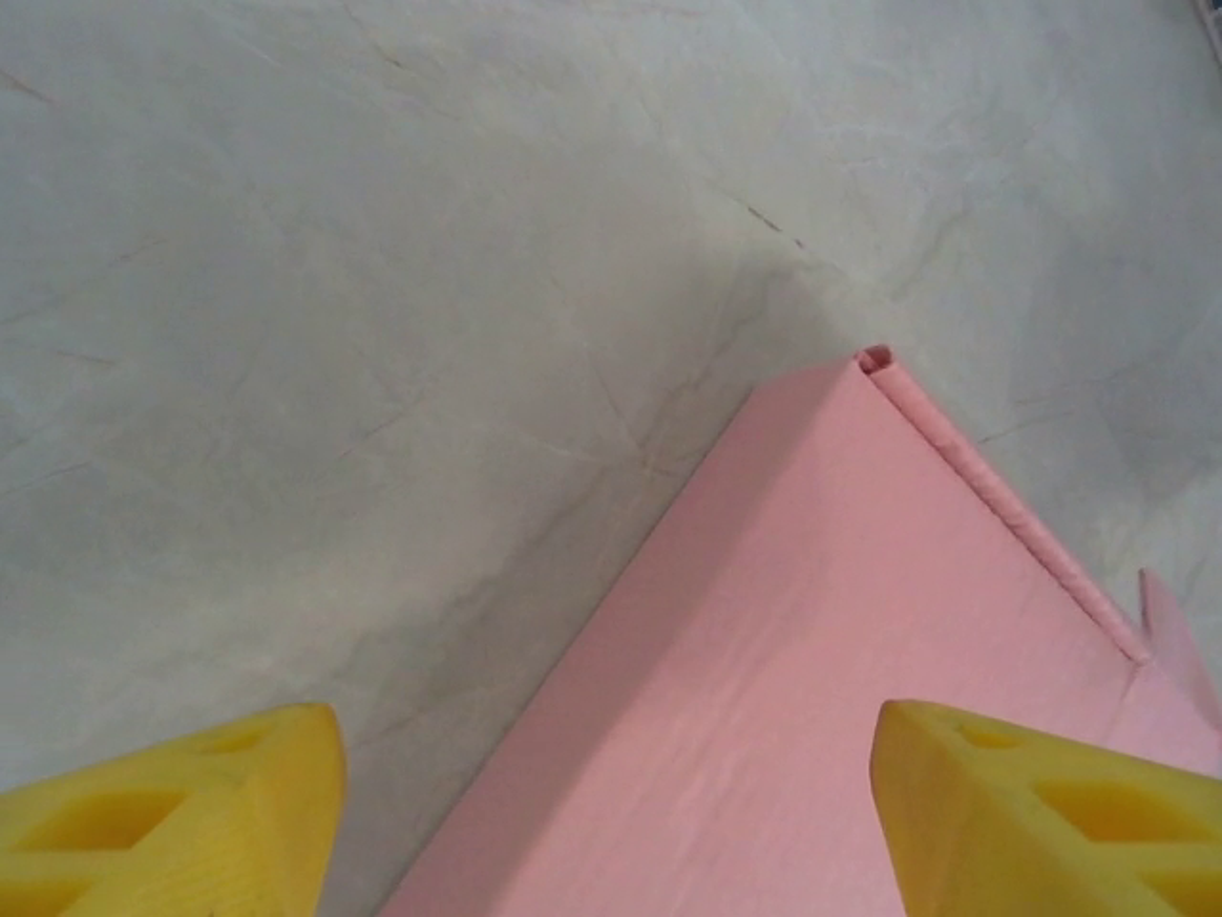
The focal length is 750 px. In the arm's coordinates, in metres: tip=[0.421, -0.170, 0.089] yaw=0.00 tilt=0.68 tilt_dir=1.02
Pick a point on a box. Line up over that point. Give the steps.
Box: pixel (821, 669)
Going straight down, the gripper lands at: (480, 669)
Offset right in the image: about 0.051 m
Offset up in the image: about 0.002 m
Image right, in the arm's axes = (cos(yaw), sin(yaw)) = (cos(0.00), sin(0.00)) = (1.000, 0.000)
Image up, in the arm's axes = (-sin(yaw), cos(yaw)) = (0.000, 1.000)
Move = offset right * image right + offset up * image up = 0.051 * (1.000, 0.000) + 0.002 * (0.000, 1.000) = (0.051, 0.002) m
Goal = tip + move = (0.421, -0.170) + (0.051, 0.002) = (0.472, -0.168) m
Length of the move = sqrt(0.051^2 + 0.002^2) = 0.051 m
Already lined up (within 0.02 m)? 0.051 >= 0.02, so no
